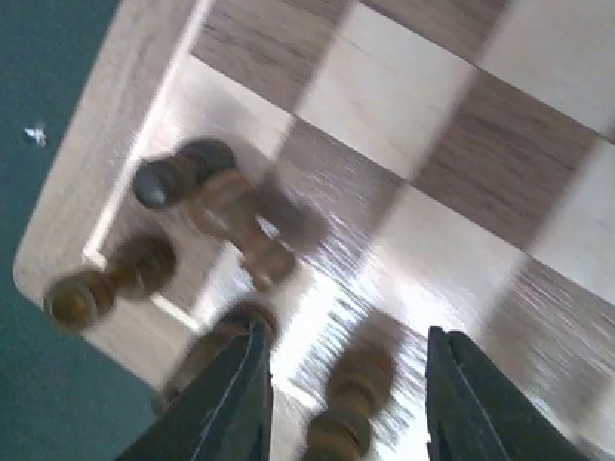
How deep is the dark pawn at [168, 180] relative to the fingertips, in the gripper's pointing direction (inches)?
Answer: 1.3 in
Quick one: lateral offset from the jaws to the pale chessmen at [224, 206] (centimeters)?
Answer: left: 2.7 cm
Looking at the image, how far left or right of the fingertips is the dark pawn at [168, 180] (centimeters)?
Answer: left: 3.7 cm
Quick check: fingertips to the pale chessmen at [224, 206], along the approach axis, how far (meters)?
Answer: 0.038 m
